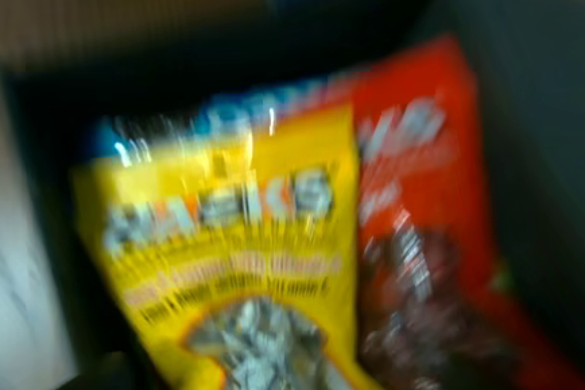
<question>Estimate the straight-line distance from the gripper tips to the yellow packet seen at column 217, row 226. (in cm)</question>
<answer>approx 7.9 cm</answer>
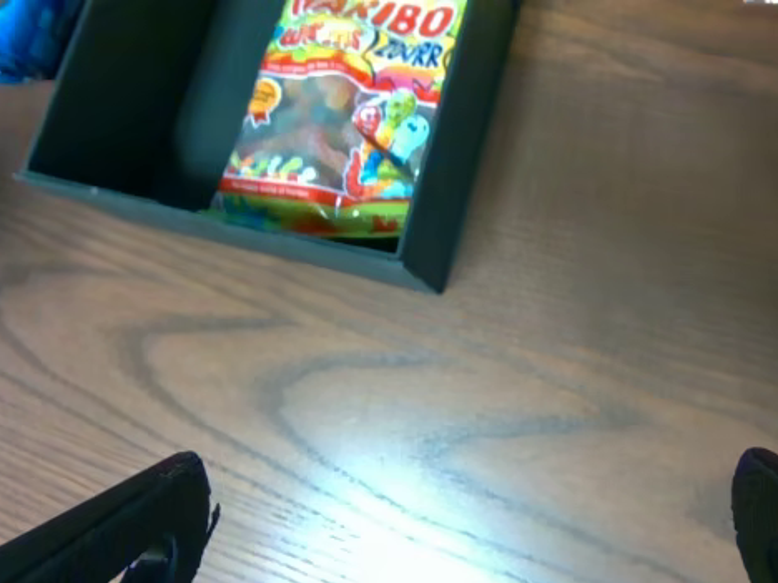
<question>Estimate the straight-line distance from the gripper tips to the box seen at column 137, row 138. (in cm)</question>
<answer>approx 31.1 cm</answer>
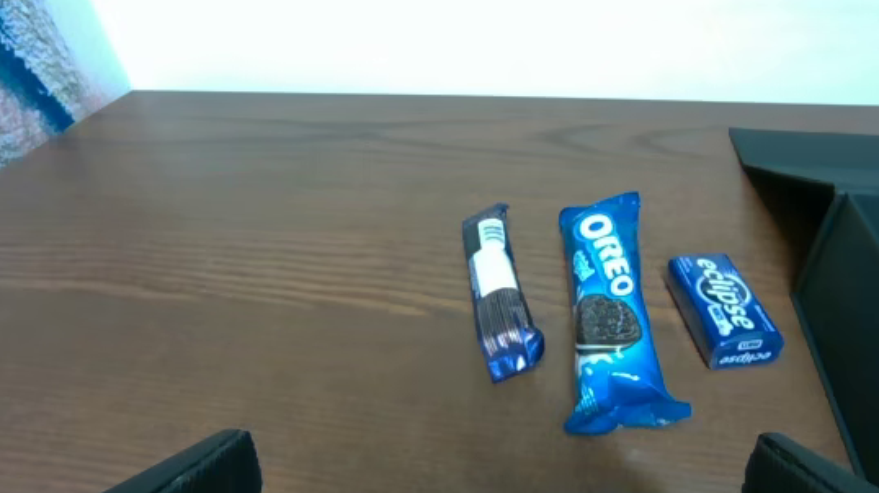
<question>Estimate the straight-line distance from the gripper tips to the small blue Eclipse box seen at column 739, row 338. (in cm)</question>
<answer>approx 23.0 cm</answer>
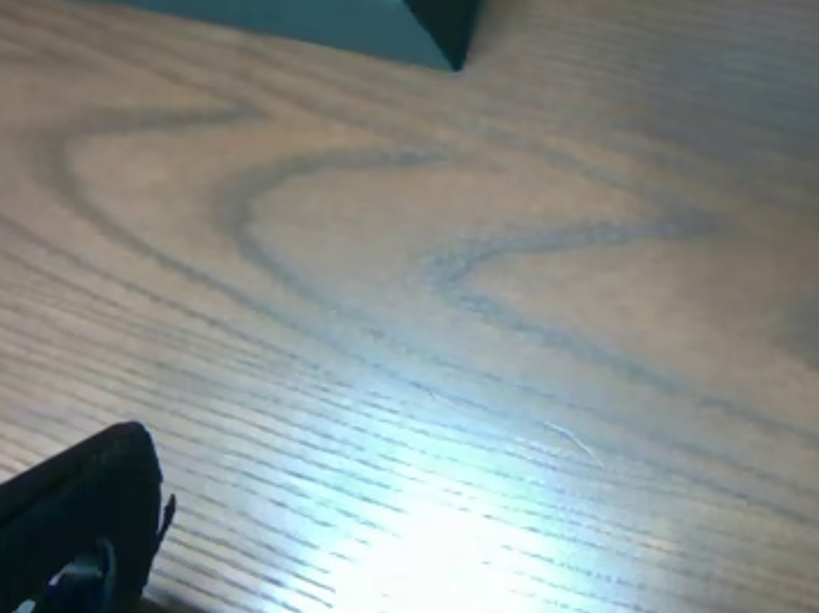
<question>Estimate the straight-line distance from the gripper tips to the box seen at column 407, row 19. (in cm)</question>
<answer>approx 19.4 cm</answer>
